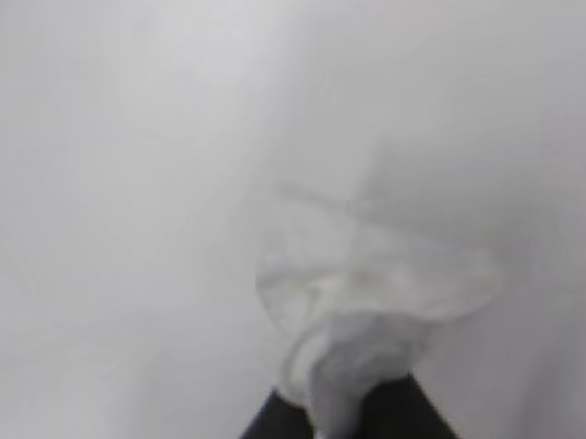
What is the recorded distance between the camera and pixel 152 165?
6.00 inches

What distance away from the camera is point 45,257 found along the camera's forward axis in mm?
160

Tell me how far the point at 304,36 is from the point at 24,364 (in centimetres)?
9.4

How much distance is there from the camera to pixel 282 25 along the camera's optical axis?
14.3cm

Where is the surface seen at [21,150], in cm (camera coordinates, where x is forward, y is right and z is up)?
(15.4, -5.5, 1.4)

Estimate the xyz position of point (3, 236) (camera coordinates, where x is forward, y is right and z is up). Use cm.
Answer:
(15.9, -6.0, -0.4)

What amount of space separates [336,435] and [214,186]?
7.2 cm

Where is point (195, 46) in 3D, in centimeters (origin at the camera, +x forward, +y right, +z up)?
(14.5, -1.9, 3.4)

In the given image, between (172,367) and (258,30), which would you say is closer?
(258,30)

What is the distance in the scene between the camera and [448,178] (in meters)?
0.147

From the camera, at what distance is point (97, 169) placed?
154 mm

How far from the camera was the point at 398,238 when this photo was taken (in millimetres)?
149

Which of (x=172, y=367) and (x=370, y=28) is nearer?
(x=370, y=28)

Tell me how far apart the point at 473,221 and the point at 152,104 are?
0.069 m

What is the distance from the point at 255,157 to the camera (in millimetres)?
150

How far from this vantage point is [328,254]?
14.8 cm

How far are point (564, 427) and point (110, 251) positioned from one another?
107 millimetres

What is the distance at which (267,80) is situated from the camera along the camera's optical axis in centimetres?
14.6

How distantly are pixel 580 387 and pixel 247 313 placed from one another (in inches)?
2.98

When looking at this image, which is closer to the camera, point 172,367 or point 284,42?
point 284,42

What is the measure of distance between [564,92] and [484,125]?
0.017 meters
